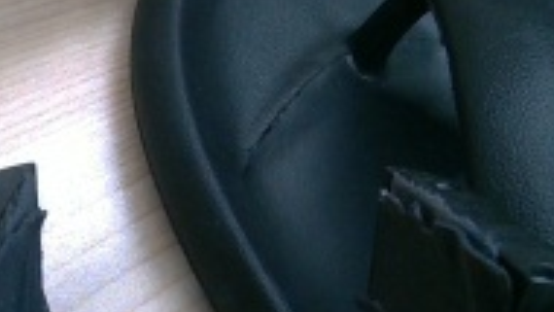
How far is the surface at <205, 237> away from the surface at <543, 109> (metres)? 0.071 m
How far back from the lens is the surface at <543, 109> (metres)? 0.134 m
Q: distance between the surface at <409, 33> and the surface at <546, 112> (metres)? 0.057 m
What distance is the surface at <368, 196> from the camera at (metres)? 0.164 m
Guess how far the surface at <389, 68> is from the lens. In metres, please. 0.180 m
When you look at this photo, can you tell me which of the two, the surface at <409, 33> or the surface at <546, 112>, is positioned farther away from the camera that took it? the surface at <409, 33>
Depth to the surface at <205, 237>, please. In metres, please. 0.138 m
